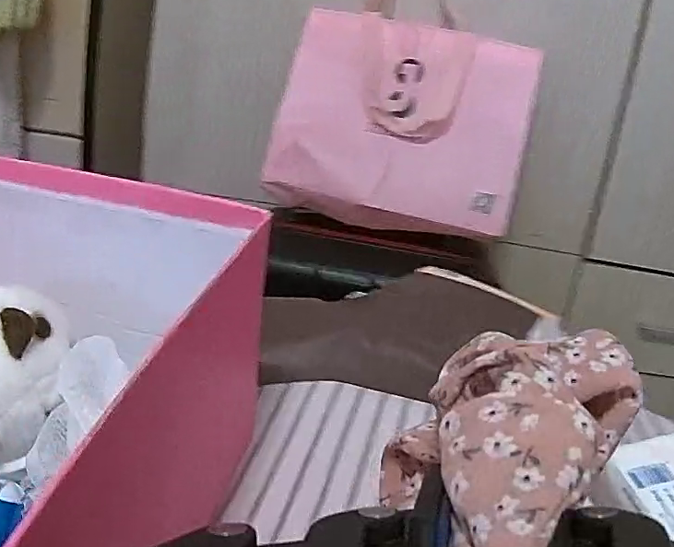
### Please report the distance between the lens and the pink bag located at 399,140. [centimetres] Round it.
84 centimetres

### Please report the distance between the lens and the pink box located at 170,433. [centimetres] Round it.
19 centimetres

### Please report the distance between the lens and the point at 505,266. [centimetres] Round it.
103 centimetres

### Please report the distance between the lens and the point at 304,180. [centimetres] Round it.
86 centimetres

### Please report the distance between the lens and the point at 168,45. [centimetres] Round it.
97 centimetres

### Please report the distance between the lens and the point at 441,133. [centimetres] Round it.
83 centimetres

